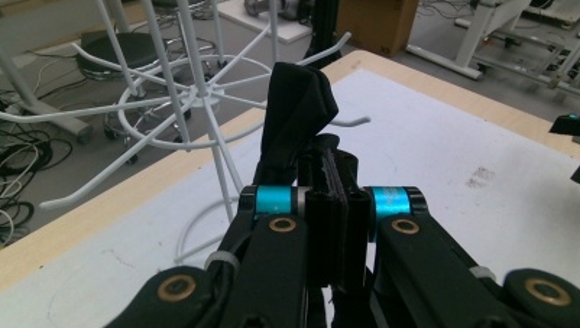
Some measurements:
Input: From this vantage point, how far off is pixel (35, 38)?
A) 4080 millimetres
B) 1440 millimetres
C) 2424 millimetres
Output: B) 1440 millimetres
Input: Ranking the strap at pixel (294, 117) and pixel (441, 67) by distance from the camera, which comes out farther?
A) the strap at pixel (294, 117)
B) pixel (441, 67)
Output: B) pixel (441, 67)
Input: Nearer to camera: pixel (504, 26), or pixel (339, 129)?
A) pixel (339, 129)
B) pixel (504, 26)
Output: A) pixel (339, 129)
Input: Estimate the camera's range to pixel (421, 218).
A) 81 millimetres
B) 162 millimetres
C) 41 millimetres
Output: A) 81 millimetres
